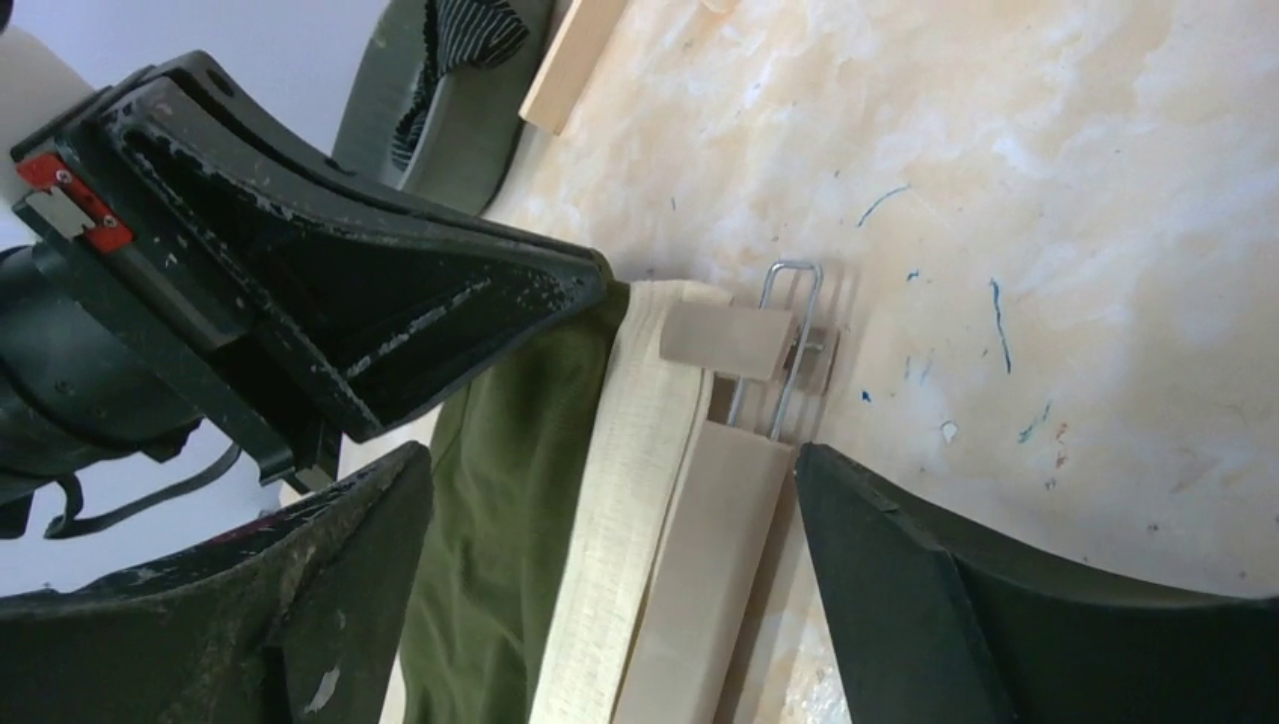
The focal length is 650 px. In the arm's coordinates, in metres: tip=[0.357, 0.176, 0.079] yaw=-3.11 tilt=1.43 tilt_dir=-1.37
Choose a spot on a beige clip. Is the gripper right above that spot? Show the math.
Beige clip: pixel (739, 466)
Going straight down, the gripper lands at: (802, 508)
Offset right in the image ≈ -0.013 m
Offset up in the image ≈ 0.013 m
Image right, in the arm's axes = (cos(yaw), sin(yaw)) = (cos(-3.11), sin(-3.11)) = (-1.000, -0.032)
Image up, in the arm's axes = (-sin(yaw), cos(yaw)) = (0.032, -1.000)
Move = offset right × image right + offset up × image up = -0.013 × (-1.000, -0.032) + 0.013 × (0.032, -1.000) = (0.013, -0.013) m
Target = tip + move = (0.357, 0.176) + (0.013, -0.013) = (0.370, 0.163) m
Length of the move = √(0.013² + (-0.013)²) = 0.018 m
Lined up (within 0.02 m)? 0.018 < 0.02, so yes
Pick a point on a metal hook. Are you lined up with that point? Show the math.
Metal hook: pixel (788, 263)
Going straight down, the gripper lands at: (802, 508)
Offset right in the image ≈ 0.009 m (as if seen from straight overhead; perspective puts the point's pixel left of the landing spot)
Offset up in the image ≈ 0.080 m
Image right, in the arm's axes = (cos(yaw), sin(yaw)) = (cos(-3.11), sin(-3.11)) = (-1.000, -0.032)
Image up, in the arm's axes = (-sin(yaw), cos(yaw)) = (0.032, -1.000)
Move = offset right × image right + offset up × image up = 0.009 × (-1.000, -0.032) + 0.080 × (0.032, -1.000) = (-0.006, -0.080) m
Target = tip + move = (0.357, 0.176) + (-0.006, -0.080) = (0.351, 0.096) m
Length of the move = √((-0.006)² + (-0.080)²) = 0.080 m
Lined up (within 0.02 m)? 0.080 ≥ 0.02, so no
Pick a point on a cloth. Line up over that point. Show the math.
Cloth: pixel (472, 29)
Going straight down, the gripper lands at: (802, 508)
Offset right in the image ≈ -0.135 m
Offset up in the image ≈ 0.290 m
Image right, in the arm's axes = (cos(yaw), sin(yaw)) = (cos(-3.11), sin(-3.11)) = (-1.000, -0.032)
Image up, in the arm's axes = (-sin(yaw), cos(yaw)) = (0.032, -1.000)
Move = offset right × image right + offset up × image up = -0.135 × (-1.000, -0.032) + 0.290 × (0.032, -1.000) = (0.144, -0.286) m
Target = tip + move = (0.357, 0.176) + (0.144, -0.286) = (0.501, -0.110) m
Length of the move = √(0.144² + (-0.286)²) = 0.320 m
Lined up before the move (within 0.02 m)? 0.320 ≥ 0.02, so no
